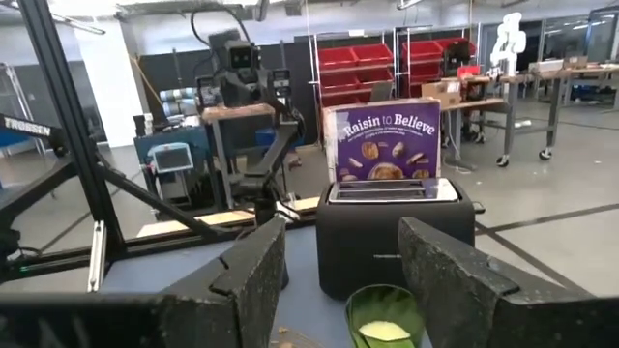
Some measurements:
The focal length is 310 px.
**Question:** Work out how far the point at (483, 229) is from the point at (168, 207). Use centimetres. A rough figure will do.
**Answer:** Roughly 210cm

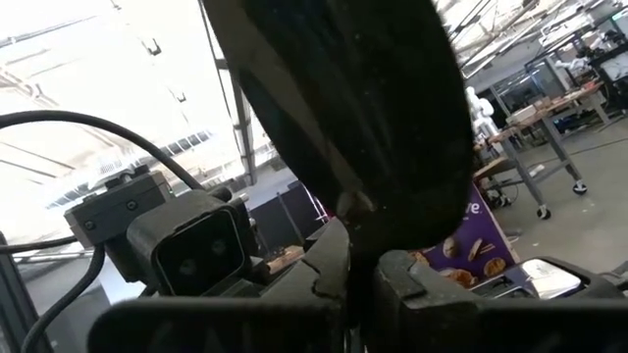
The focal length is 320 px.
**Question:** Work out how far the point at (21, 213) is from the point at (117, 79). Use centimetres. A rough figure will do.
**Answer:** Roughly 208cm

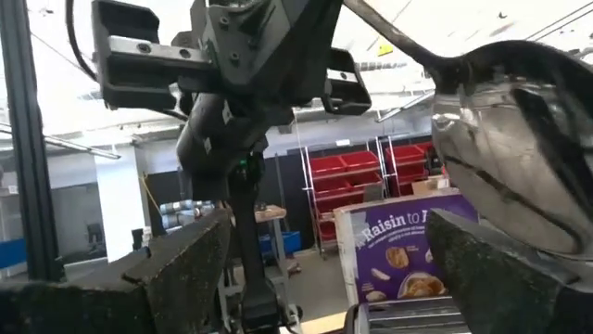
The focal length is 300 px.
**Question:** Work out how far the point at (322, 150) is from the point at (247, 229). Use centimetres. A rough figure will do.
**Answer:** Roughly 408cm

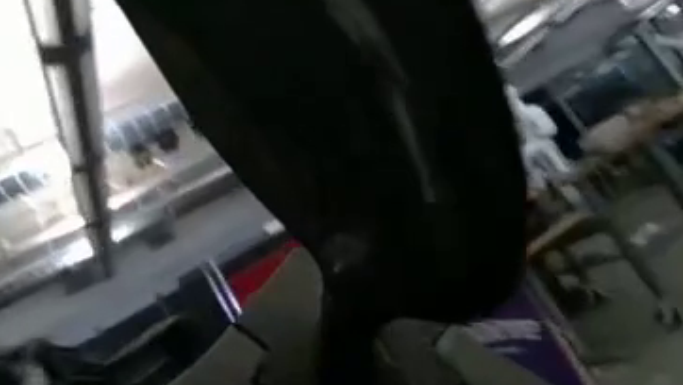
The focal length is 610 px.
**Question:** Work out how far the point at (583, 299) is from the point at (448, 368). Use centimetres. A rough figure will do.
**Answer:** Roughly 419cm

